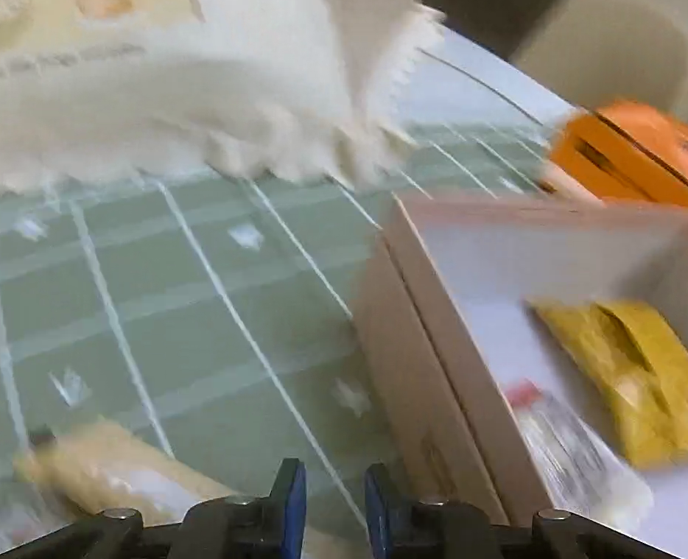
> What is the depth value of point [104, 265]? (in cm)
around 23 cm
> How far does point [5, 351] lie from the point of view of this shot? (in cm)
around 19 cm
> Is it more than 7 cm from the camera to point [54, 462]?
yes
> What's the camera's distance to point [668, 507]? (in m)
around 0.19 m
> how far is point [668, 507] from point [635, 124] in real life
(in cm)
around 23 cm
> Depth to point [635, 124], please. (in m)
around 0.31 m
